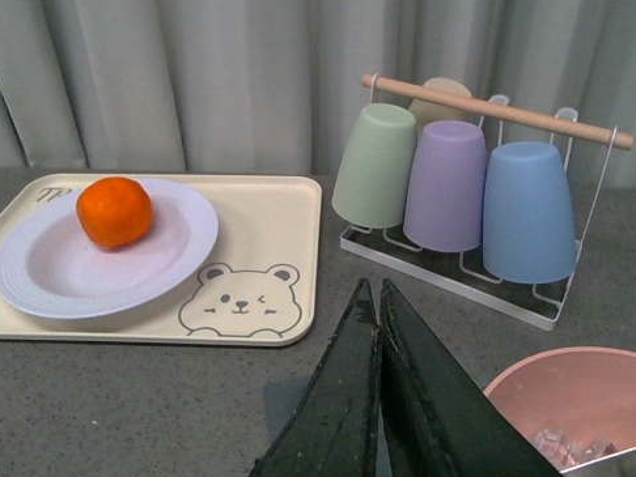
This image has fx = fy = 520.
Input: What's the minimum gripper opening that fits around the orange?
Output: 75 mm
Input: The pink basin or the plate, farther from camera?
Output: My answer is the plate.
